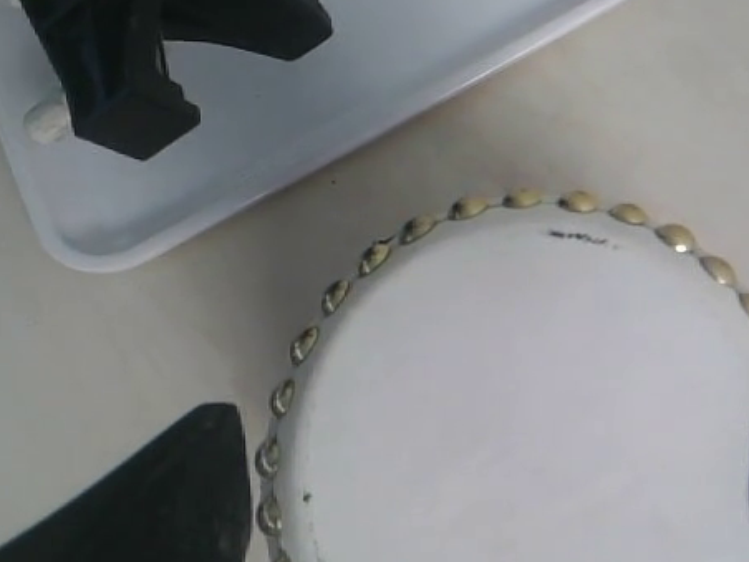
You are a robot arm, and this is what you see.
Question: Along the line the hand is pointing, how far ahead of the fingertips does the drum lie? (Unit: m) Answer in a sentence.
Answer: I'd say 0.041 m.

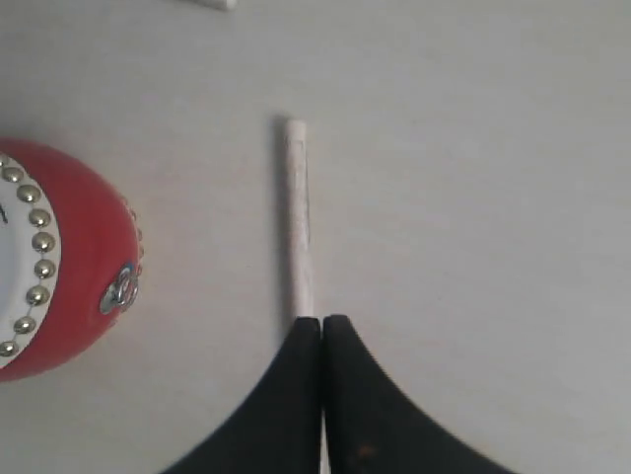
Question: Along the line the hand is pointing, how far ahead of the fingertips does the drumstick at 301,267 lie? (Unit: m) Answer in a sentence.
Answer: I'd say 0.182 m.

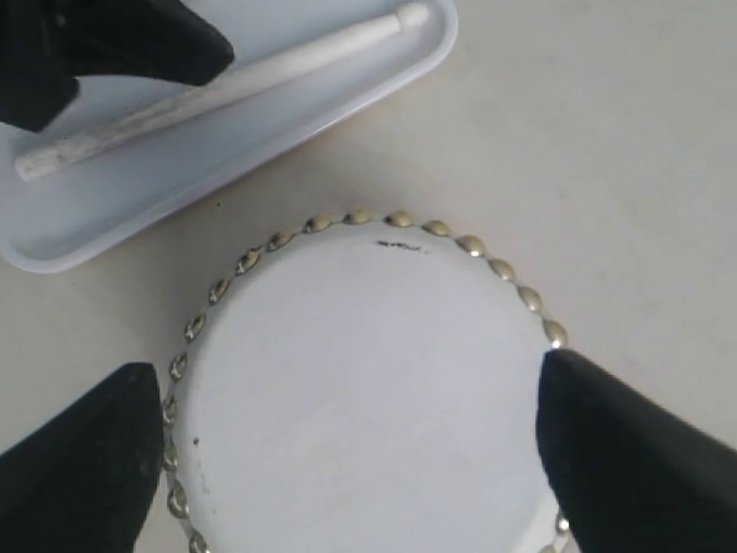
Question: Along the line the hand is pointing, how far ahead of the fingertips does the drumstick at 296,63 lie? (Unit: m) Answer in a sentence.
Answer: I'd say 0.241 m.

